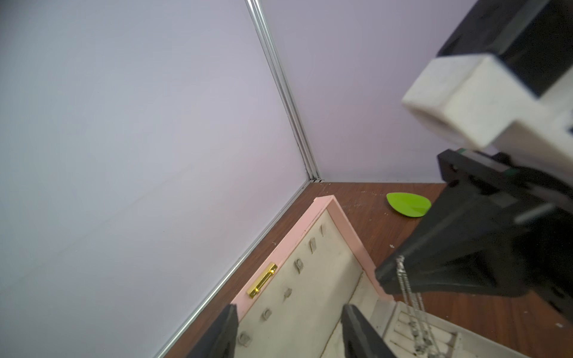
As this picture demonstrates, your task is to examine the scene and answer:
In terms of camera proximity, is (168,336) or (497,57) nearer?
(497,57)

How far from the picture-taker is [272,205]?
703mm

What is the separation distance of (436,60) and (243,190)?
0.57 meters

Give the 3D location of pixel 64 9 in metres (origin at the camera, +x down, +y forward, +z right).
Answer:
(-0.290, 0.339, -0.375)

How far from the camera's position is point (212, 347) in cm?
6.6

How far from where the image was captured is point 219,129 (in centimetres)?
55.1

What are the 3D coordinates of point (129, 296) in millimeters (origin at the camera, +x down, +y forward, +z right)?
(216, 445, -350)

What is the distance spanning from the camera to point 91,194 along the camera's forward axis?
387 mm

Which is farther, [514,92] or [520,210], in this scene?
[520,210]

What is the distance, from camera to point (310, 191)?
0.73 m

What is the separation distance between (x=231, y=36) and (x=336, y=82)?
0.32 m

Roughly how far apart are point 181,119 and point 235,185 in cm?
21.3

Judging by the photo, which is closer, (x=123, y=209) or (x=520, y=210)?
(x=520, y=210)

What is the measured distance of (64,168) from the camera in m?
0.36

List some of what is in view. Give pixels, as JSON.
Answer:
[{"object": "jewelry chain", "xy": [403, 285]}]

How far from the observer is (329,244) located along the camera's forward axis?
0.23 m

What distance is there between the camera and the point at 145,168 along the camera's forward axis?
0.44 meters

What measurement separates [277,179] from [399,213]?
391 millimetres
